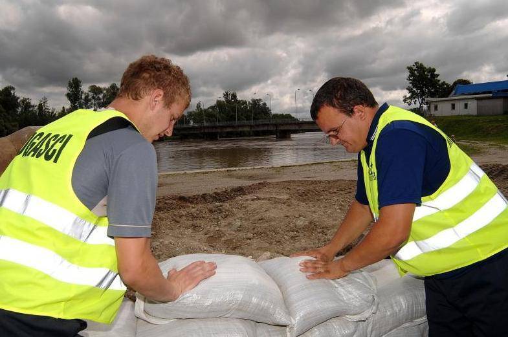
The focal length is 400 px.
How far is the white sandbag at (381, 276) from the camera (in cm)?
298.8
